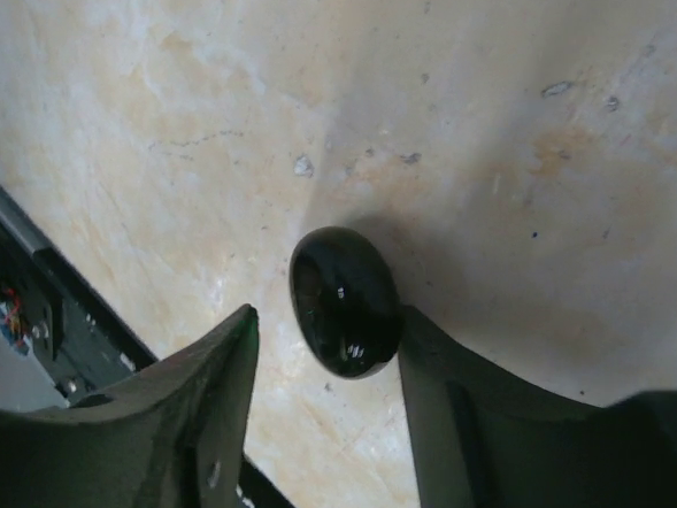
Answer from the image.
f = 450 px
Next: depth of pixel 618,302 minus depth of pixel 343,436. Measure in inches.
-3.1
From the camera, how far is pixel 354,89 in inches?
5.5
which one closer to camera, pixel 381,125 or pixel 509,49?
pixel 509,49
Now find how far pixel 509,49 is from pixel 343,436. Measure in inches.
6.1
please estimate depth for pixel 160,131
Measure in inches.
8.2
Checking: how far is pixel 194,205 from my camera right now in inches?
8.2
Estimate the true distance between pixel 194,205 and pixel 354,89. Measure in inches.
4.0
